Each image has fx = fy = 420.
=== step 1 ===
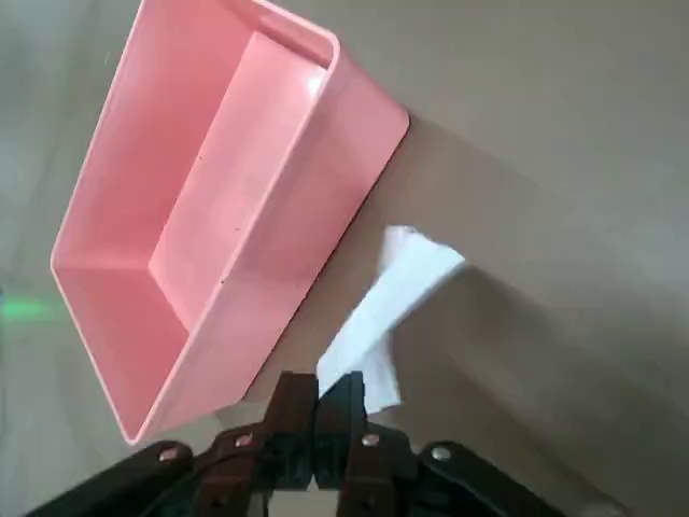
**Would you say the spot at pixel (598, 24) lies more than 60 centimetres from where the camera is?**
no

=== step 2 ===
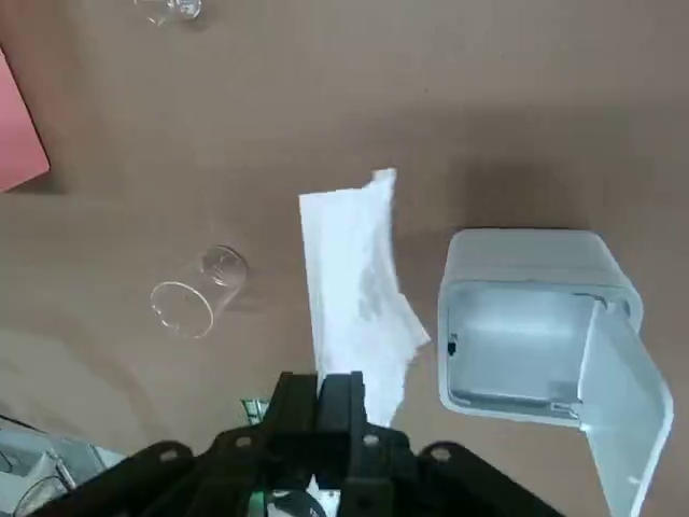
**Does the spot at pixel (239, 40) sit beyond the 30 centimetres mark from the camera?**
yes

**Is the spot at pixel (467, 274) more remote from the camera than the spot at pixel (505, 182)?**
no

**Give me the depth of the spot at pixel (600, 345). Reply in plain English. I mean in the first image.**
Close to 22.6 centimetres.

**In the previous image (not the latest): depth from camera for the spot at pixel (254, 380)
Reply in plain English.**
38.3 centimetres or so.

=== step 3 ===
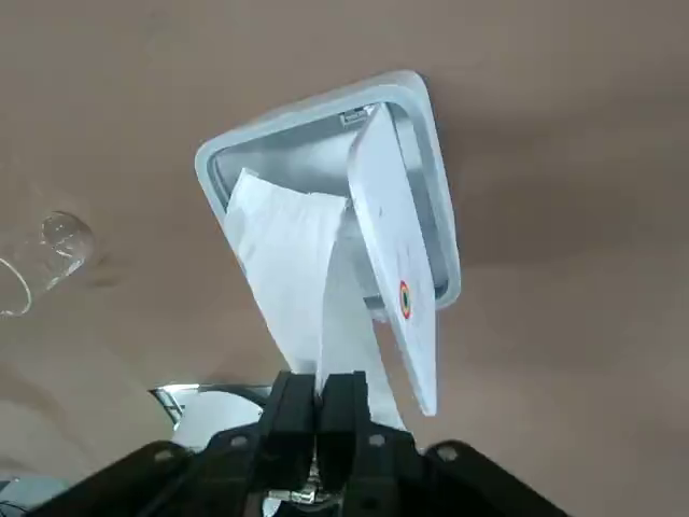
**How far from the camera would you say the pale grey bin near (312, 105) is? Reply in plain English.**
About 24.5 centimetres.

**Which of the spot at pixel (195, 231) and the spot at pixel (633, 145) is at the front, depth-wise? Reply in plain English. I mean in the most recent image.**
That's the spot at pixel (633, 145).

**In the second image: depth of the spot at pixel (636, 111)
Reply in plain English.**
The spot at pixel (636, 111) sits about 34.4 centimetres away.

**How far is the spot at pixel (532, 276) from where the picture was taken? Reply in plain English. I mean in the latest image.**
I'd estimate 38.9 centimetres.

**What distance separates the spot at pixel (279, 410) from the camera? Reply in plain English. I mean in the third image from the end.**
Depth: 11.9 centimetres.

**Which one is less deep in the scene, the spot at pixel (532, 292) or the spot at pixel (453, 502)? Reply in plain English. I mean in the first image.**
It's the spot at pixel (453, 502).

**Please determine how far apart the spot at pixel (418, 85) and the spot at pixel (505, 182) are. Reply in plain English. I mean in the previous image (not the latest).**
roughly 12.3 centimetres

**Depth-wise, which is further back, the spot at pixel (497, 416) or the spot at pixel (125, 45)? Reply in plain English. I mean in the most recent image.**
Looks like the spot at pixel (497, 416).

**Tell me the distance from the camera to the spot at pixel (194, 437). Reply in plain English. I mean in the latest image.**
Around 53.6 centimetres.

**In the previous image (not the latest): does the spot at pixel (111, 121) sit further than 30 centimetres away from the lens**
yes

